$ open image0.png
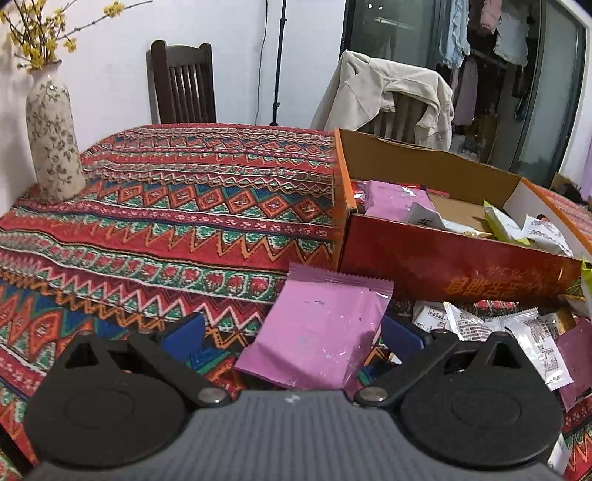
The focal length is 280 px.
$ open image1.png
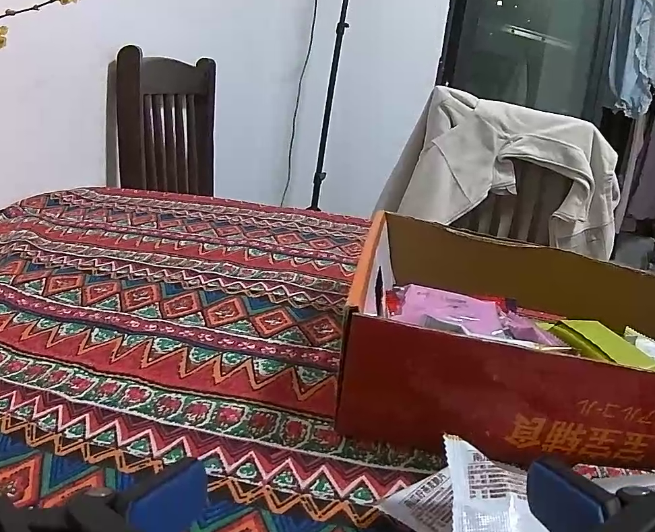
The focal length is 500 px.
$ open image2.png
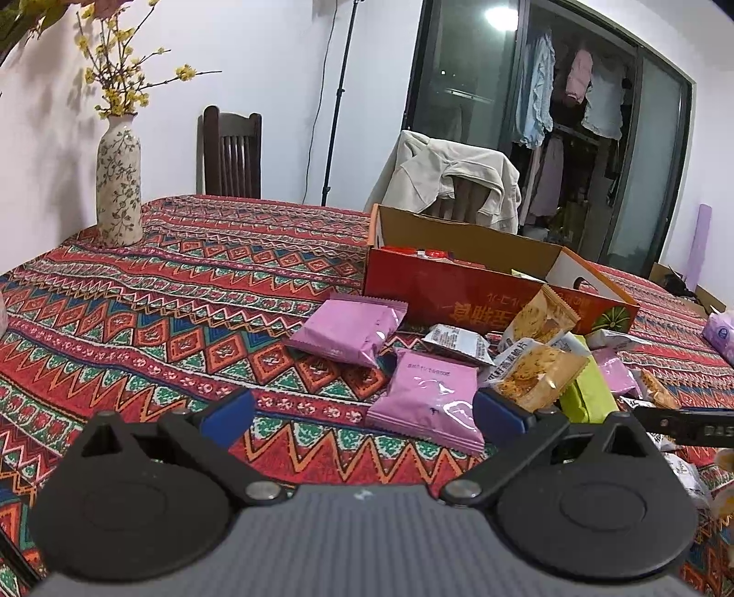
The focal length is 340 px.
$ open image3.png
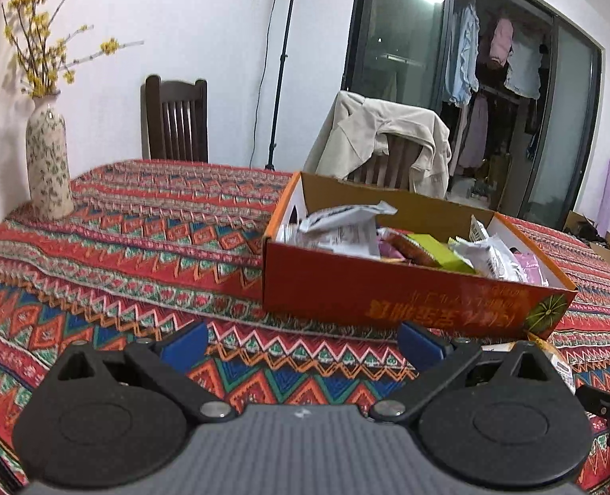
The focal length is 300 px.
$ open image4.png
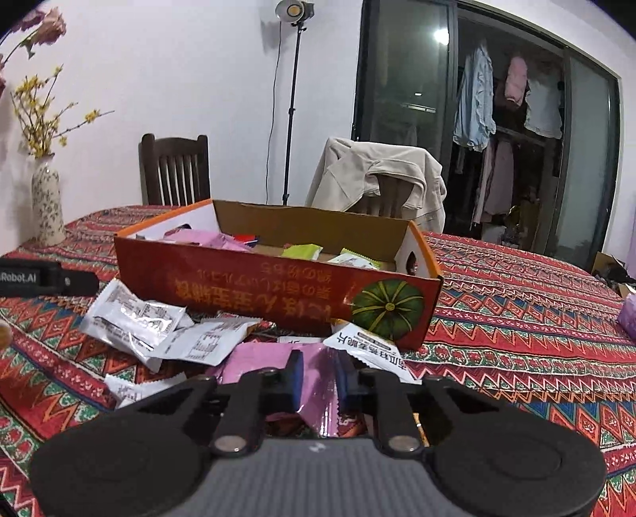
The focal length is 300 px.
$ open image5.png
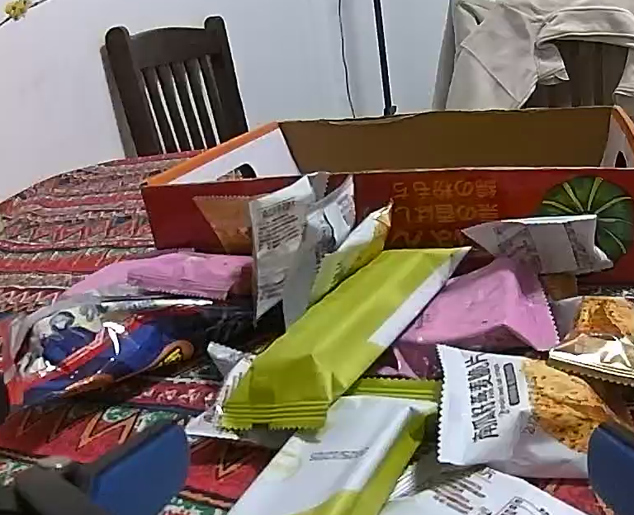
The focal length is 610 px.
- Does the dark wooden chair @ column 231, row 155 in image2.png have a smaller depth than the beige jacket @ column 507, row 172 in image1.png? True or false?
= true
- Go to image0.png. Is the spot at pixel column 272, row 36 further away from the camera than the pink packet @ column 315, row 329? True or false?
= true
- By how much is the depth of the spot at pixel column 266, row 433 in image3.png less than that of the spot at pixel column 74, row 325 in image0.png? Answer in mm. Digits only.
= 96
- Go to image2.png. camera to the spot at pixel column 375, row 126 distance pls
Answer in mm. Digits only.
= 1746
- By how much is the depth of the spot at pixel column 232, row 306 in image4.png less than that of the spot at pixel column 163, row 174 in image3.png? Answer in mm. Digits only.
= 295
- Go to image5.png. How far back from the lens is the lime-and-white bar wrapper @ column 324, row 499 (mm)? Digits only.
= 168
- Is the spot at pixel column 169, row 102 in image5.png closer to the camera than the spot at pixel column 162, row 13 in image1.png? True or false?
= false
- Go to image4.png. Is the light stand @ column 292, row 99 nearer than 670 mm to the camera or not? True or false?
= false
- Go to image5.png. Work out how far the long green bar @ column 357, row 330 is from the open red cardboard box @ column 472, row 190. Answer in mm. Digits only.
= 126
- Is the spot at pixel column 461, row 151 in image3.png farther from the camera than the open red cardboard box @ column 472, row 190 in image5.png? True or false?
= true
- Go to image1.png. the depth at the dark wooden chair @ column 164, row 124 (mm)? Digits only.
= 941
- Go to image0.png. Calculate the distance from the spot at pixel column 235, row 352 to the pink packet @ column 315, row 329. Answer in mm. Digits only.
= 51
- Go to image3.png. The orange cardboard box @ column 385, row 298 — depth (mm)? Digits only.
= 229
